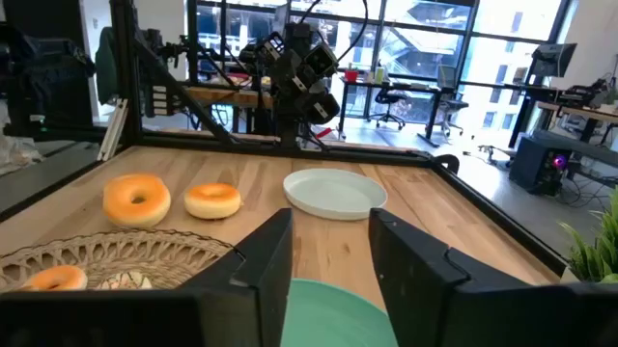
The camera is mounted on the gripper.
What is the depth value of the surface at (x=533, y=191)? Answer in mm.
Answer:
3046 mm
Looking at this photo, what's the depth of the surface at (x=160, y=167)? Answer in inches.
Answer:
24.4 in
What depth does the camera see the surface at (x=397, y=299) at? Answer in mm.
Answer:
84 mm
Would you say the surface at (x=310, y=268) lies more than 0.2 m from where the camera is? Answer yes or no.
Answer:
Yes
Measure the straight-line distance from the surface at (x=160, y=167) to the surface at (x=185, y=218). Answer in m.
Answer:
0.218 m
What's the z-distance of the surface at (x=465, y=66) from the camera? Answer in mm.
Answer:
4334 mm
